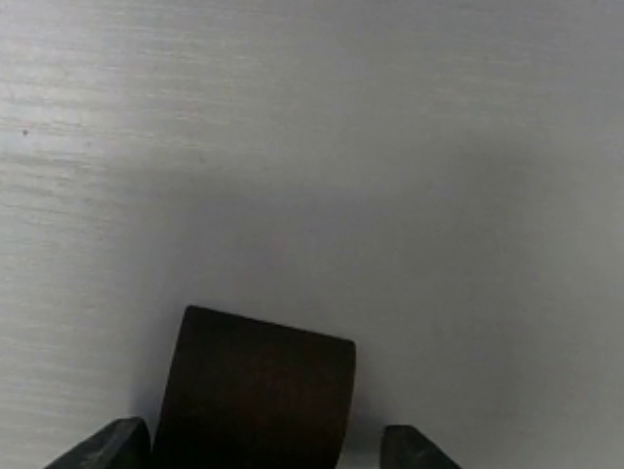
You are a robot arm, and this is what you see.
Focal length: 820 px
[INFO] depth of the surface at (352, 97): 12.4 cm
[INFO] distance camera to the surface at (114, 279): 13.5 cm
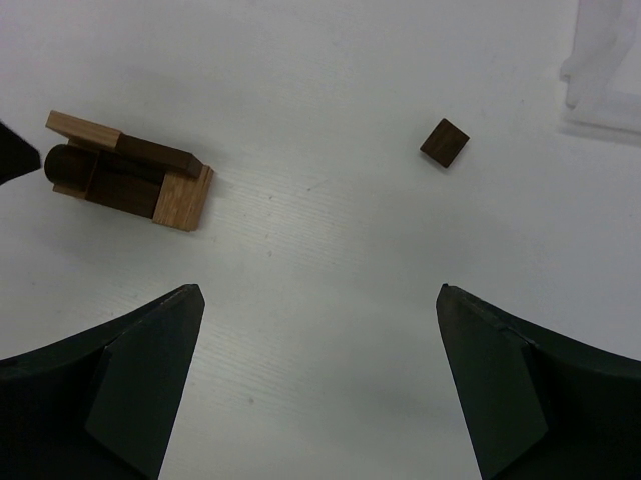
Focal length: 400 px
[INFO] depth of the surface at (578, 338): 34.6 cm
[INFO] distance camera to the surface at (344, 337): 34.8 cm
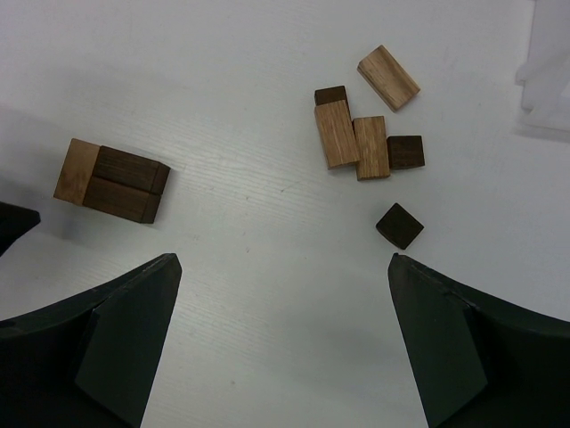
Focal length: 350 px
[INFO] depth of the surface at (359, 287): 34.3 cm
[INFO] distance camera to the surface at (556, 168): 34.2 cm
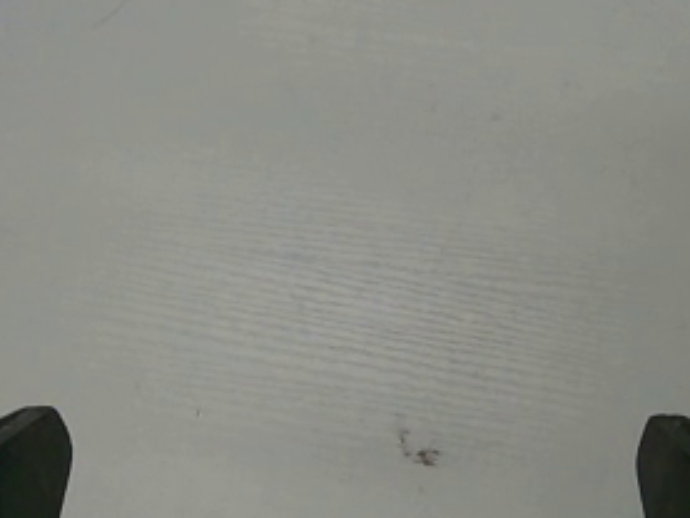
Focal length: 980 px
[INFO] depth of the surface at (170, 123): 37.6 cm
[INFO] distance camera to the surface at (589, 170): 36.2 cm
